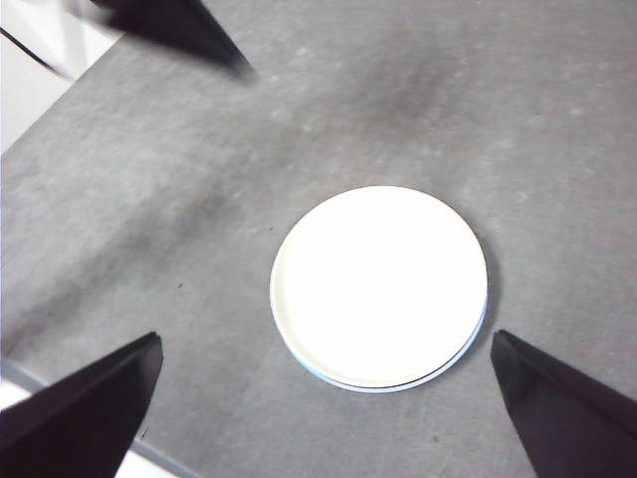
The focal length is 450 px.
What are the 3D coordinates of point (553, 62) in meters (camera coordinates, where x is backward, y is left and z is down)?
(-0.568, -0.287, -0.221)

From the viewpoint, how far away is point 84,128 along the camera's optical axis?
0.733 m

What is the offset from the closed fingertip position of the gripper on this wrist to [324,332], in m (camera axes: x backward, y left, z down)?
(-0.304, 0.002, 0.061)

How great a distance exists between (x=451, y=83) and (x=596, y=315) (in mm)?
345

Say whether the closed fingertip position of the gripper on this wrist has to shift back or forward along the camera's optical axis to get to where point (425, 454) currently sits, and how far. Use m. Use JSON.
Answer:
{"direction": "forward", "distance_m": 0.234}

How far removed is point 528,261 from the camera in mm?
430

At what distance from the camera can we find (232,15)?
0.831 metres

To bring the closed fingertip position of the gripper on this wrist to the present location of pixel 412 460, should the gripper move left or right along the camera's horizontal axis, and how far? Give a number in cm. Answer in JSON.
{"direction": "right", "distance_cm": 6.7}

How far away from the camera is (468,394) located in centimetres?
37.6

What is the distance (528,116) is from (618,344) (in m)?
0.280

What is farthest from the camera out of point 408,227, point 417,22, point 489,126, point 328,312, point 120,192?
point 417,22

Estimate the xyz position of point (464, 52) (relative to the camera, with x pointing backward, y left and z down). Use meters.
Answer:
(-0.619, -0.189, -0.254)

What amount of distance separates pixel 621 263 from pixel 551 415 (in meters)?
0.381

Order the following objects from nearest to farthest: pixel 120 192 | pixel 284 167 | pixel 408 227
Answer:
pixel 408 227, pixel 284 167, pixel 120 192

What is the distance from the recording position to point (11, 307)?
55.1 cm

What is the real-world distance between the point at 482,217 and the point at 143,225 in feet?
1.342

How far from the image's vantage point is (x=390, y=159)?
0.542m

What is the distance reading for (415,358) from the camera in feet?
1.292

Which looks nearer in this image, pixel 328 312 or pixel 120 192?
pixel 328 312

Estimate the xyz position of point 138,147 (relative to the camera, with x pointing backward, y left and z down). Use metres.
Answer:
(-0.669, 0.278, -0.133)

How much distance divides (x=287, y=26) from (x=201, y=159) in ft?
1.014

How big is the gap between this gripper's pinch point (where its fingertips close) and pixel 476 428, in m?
0.292

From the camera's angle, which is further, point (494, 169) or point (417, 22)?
point (417, 22)

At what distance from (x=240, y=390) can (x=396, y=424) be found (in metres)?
0.147

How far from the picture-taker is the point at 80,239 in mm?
588

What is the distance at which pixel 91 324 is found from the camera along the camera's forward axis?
50.6 cm

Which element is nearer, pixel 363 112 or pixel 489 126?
pixel 489 126
